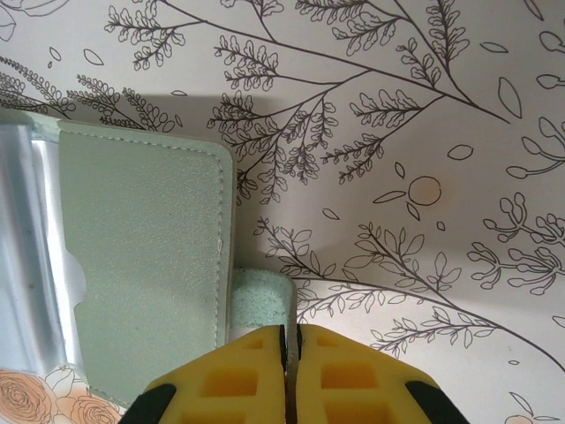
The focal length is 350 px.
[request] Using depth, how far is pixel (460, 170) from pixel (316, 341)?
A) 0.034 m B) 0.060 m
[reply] B
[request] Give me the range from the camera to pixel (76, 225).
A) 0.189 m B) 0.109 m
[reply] B
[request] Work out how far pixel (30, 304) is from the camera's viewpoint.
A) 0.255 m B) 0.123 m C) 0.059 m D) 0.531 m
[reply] B
